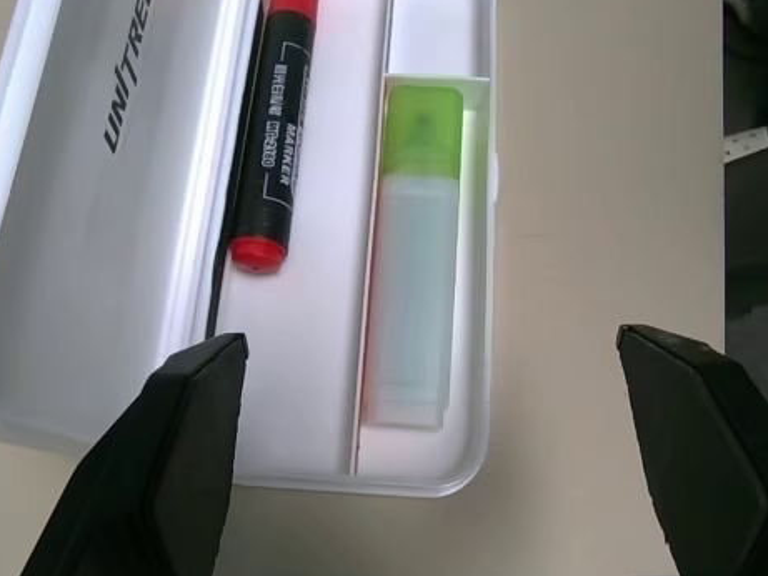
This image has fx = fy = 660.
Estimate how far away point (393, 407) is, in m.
0.189
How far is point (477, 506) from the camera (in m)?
0.187
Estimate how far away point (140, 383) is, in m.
0.174
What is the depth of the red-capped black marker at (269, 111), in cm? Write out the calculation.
Actual span ≈ 1.6 cm
Edge pixels: (252, 109), (301, 115)
Span in pixels = √((301 − 252)² + (115 − 109)²) = 49 px
Depth = focal length × actual span ÷ span in pixels = 660 × 1.6 ÷ 49 = 21.6 cm
